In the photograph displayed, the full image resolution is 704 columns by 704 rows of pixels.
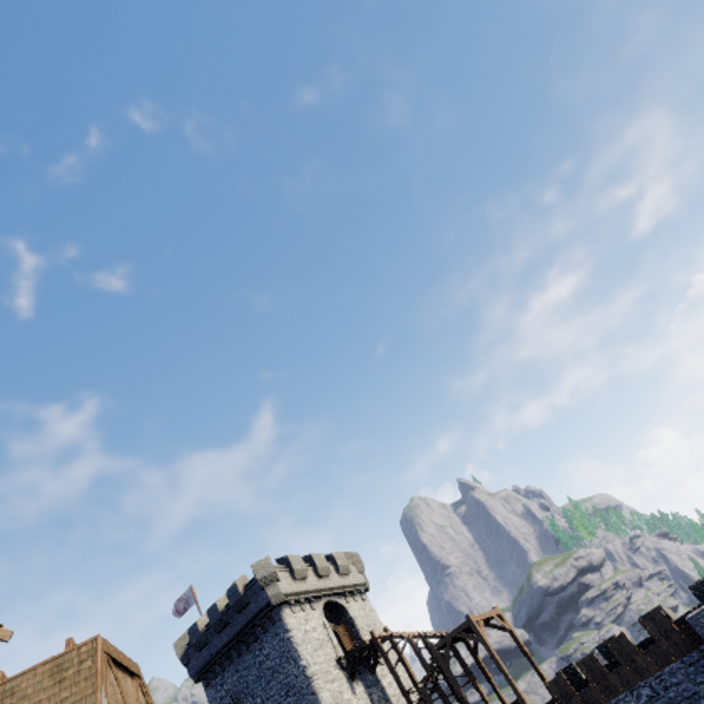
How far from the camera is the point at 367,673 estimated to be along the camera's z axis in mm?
34065

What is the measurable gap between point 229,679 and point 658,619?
27228 millimetres

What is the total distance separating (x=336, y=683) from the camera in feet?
104

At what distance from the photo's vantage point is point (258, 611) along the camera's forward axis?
34.0 metres

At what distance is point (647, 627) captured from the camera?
24445 millimetres

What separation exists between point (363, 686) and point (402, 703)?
138 inches

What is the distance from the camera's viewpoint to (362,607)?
39.2 meters

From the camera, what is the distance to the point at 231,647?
35.0m

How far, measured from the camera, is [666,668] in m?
23.6

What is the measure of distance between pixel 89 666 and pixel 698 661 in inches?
1018

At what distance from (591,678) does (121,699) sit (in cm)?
2387

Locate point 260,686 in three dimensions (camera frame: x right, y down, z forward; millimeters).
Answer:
(-6127, 22304, 32907)

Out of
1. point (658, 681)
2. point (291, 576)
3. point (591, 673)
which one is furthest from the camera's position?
point (291, 576)

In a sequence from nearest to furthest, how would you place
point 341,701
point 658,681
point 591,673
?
point 658,681 → point 591,673 → point 341,701

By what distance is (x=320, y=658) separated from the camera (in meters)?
32.4

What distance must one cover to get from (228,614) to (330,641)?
748cm

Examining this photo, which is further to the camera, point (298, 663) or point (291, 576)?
point (291, 576)

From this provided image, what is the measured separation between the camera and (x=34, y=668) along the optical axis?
10774 millimetres

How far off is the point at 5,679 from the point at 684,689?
27222 millimetres

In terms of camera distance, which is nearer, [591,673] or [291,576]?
[591,673]

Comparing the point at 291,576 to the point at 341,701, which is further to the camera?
the point at 291,576

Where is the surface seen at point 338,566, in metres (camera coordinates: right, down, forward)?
(-1.08, 16.85, 39.79)

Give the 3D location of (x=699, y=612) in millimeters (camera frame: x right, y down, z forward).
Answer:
(15772, 11966, 23179)
